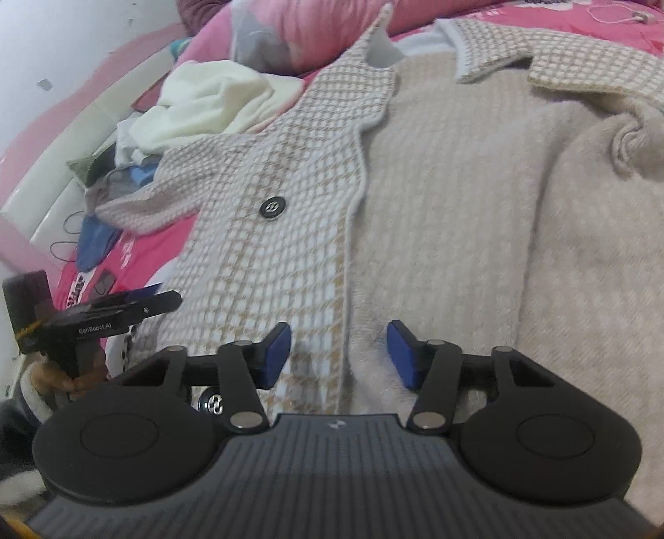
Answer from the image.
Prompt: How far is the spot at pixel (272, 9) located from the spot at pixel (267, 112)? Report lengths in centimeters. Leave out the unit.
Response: 28.6

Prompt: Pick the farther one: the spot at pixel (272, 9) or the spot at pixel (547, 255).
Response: spot at pixel (272, 9)

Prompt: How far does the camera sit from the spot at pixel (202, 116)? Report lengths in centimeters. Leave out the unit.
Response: 53.1

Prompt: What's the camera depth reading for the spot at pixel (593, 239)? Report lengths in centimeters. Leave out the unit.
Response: 11.9

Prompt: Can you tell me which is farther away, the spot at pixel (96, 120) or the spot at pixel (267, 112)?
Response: spot at pixel (96, 120)

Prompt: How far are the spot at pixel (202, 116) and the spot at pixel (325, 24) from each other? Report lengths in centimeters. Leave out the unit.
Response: 31.7

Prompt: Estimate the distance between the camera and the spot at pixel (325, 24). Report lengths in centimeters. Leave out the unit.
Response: 49.3

